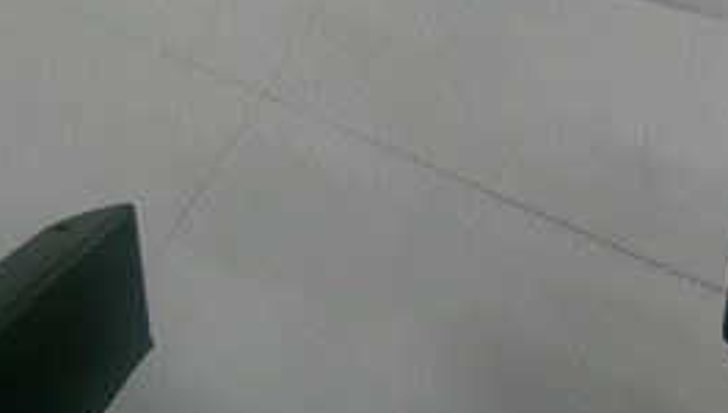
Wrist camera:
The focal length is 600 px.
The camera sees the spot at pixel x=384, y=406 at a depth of 0.151 m.
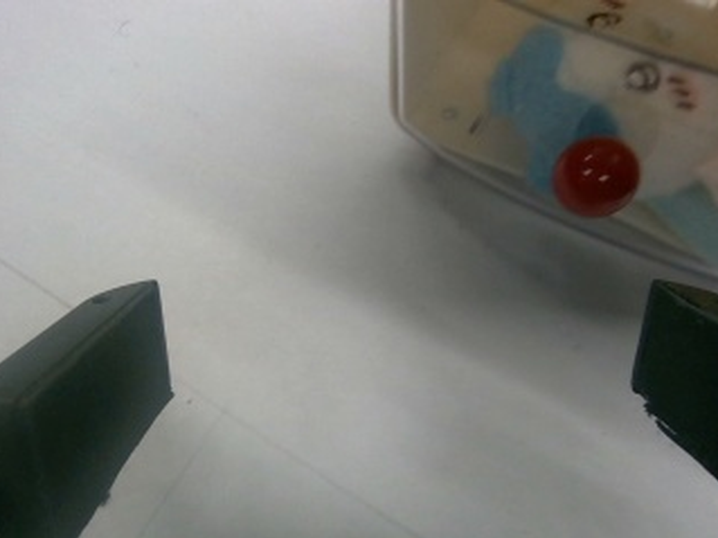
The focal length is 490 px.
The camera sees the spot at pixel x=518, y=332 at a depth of 0.149 m.
